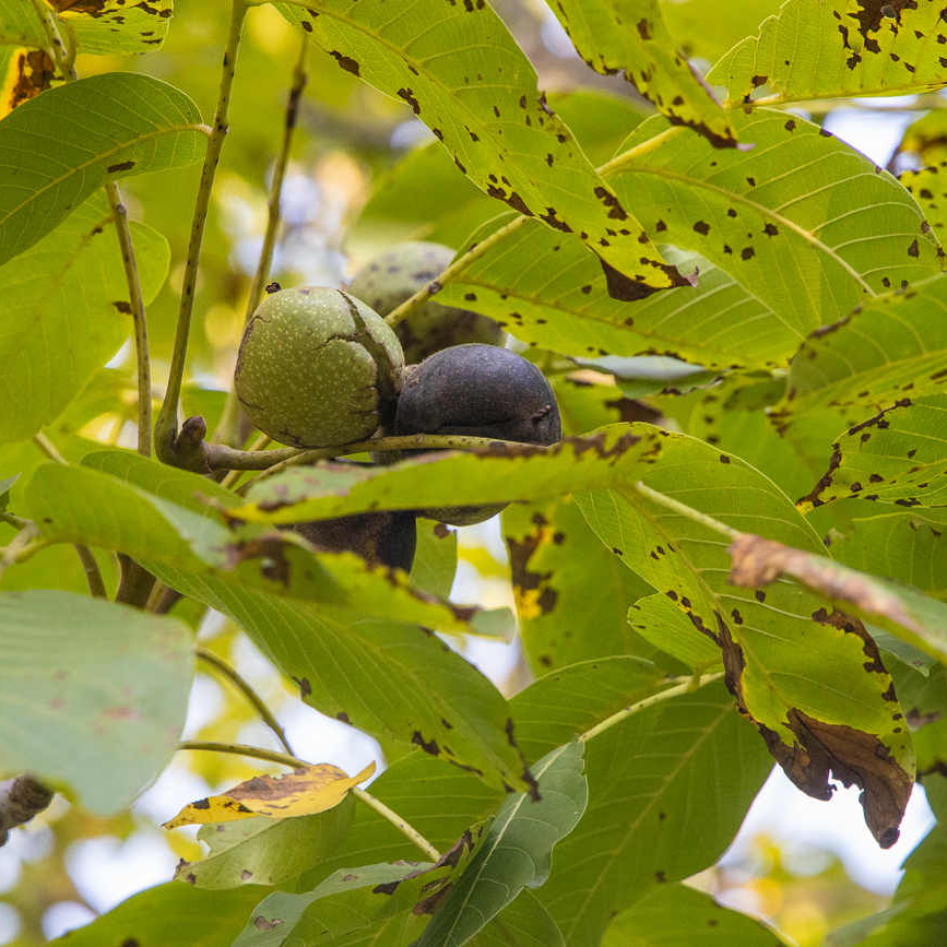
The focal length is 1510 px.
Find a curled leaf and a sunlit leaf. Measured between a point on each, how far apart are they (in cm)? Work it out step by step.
Curled leaf: pixel (274, 796), depth ≈ 38.9 cm
Sunlit leaf: pixel (780, 212), depth ≈ 41.8 cm
Gap in the image plane ≈ 20.5 cm
Depth gap = 41.8 − 38.9 = 2.9 cm
Total distance = √(gap in the image plane² + depth gap²) = √(20.5² + 2.9²) = 20.7 cm
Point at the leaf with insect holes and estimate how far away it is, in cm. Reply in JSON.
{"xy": [767, 628], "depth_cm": 37.2}
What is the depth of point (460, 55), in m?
0.367
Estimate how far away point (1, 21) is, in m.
0.412
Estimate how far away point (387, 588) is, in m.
0.293
